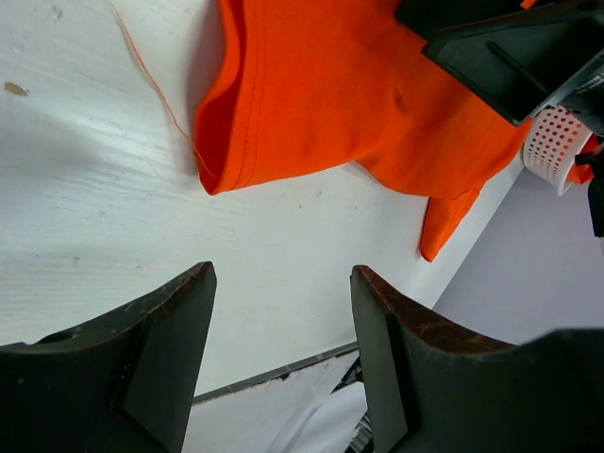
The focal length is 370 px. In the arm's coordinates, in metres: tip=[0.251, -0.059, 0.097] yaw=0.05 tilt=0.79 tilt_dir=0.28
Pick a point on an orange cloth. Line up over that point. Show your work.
Orange cloth: at (326, 84)
Going straight down, the gripper lands at: (173, 186)
Gap right in the image ≈ 0.098 m
Gap up in the image ≈ 0.032 m
Image right, in the arm's axes = (cos(yaw), sin(yaw)) = (cos(0.05), sin(0.05)) = (0.999, 0.050)
Image up, in the arm's axes = (-sin(yaw), cos(yaw)) = (-0.050, 0.999)
Move = gap right × image right + gap up × image up = 0.098 × (0.999, 0.050) + 0.032 × (-0.050, 0.999) = (0.096, 0.037) m
Goal = tip + move = (0.251, -0.059) + (0.096, 0.037) = (0.347, -0.022) m
Distance to move = √(0.096² + 0.037²) = 0.103 m
Lined up before the move (within 0.02 m)? 0.103 ≥ 0.02, so no
